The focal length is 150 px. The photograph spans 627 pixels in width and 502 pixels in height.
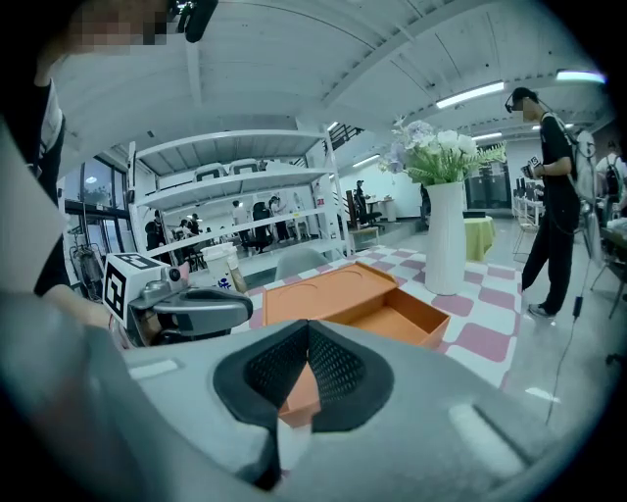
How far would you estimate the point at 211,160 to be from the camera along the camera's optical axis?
1342 mm

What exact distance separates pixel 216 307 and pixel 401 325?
11.16 inches

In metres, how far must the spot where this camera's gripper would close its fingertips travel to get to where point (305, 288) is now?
0.204

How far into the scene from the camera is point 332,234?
1.823 meters

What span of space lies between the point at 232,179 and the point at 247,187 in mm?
380

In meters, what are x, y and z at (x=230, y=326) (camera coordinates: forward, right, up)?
(0.132, -0.084, -0.083)

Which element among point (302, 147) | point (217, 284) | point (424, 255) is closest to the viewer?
point (217, 284)

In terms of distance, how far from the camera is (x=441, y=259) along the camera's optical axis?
0.832ft

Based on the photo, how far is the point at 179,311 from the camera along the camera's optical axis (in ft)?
0.358

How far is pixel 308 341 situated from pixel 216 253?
0.323 m

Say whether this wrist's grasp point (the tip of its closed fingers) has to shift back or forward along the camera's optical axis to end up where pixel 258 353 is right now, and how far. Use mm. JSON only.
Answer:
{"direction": "back", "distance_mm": 48}

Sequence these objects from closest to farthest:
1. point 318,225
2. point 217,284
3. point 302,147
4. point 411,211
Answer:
point 217,284 < point 302,147 < point 318,225 < point 411,211

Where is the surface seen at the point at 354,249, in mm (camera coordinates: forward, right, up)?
(1838, 547, -29)

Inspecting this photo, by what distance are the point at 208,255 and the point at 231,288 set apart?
0.103 meters

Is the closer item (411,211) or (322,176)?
(322,176)

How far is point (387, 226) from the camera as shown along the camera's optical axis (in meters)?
3.701

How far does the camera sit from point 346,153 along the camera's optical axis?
459.1cm

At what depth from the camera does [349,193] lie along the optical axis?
4435mm

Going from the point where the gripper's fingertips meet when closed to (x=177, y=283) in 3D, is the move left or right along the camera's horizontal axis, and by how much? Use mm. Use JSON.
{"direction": "left", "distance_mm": 173}

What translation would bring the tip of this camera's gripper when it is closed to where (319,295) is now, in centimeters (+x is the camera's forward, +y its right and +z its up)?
(16.3, 2.3, -3.8)

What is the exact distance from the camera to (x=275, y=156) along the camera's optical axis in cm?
177.2

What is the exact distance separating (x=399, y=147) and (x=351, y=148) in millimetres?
5315

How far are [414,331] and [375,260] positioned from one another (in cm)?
37.8

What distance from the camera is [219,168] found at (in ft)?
3.827

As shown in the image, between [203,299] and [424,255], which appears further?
[424,255]

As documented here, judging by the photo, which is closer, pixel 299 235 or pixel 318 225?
pixel 318 225

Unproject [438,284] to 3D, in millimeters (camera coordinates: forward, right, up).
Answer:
(266, 284, -84)
